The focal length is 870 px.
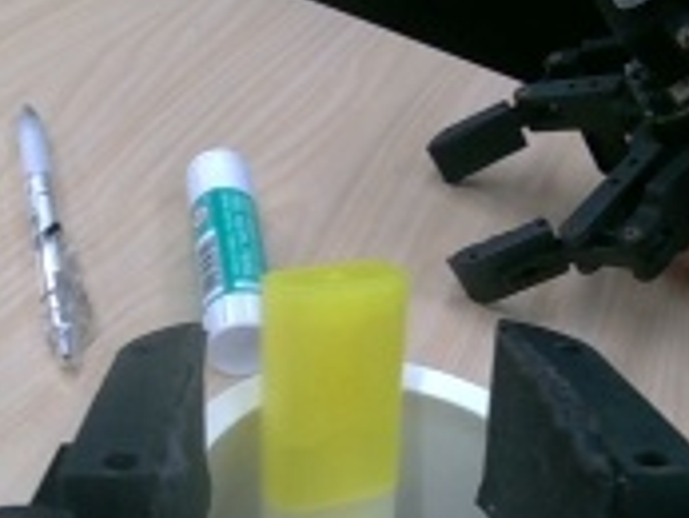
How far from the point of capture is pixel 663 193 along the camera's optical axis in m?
0.31

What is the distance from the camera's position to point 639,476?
7.3cm

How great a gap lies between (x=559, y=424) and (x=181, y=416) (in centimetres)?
3.7

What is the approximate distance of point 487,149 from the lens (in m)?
0.40

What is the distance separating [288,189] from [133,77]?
0.10 meters

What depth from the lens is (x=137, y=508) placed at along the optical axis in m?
0.07

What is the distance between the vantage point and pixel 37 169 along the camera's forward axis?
0.33 m

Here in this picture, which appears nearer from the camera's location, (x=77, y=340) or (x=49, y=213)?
(x=77, y=340)

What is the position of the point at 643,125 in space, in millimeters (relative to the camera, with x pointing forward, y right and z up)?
(341, 111, 49)

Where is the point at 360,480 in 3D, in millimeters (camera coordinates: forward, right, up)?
(120, 2, -31)

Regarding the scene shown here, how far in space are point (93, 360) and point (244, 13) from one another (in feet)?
0.92

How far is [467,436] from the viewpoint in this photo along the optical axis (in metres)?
0.17

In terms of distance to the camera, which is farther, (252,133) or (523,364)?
(252,133)

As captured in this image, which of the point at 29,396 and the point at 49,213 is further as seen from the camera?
the point at 49,213

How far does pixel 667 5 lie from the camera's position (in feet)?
1.00

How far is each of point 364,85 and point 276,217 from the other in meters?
0.13

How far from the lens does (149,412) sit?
8.1cm
